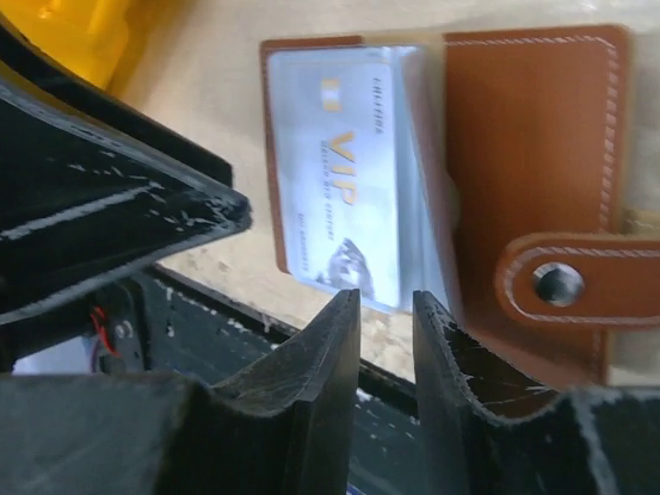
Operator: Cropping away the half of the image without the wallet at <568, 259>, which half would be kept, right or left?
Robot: Right.
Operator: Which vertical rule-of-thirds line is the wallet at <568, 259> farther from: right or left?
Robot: Left.
